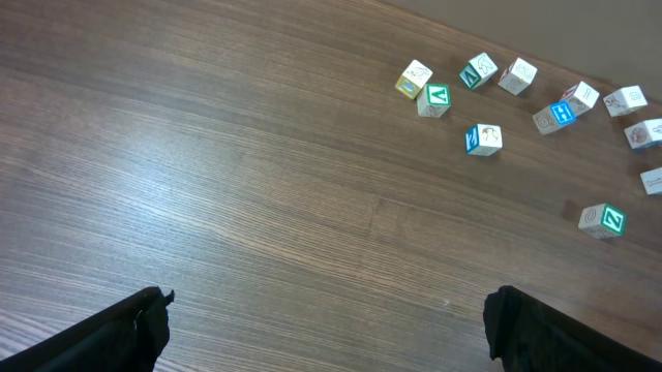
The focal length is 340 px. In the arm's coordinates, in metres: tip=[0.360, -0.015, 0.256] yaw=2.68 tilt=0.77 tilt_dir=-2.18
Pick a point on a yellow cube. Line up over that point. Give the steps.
Yellow cube: at (417, 73)
Going straight down, the gripper lands at: (293, 296)
Offset right in the image ≈ 0.142 m
Offset up in the image ≈ 0.269 m
Image right, in the arm's axes = (cos(yaw), sin(yaw)) = (cos(2.68), sin(2.68)) = (-0.895, 0.445)
Image up, in the arm's axes = (-sin(yaw), cos(yaw)) = (-0.445, -0.895)
Move = offset right * image right + offset up * image up = 0.142 * (-0.895, 0.445) + 0.269 * (-0.445, -0.895) = (-0.247, -0.178) m
Goal = tip + move = (0.360, -0.015) + (-0.247, -0.178) = (0.113, -0.193) m
Length of the move = sqrt((-0.247)^2 + (-0.178)^2) = 0.304 m
Lined up before the move (within 0.02 m)? 0.304 >= 0.02, so no
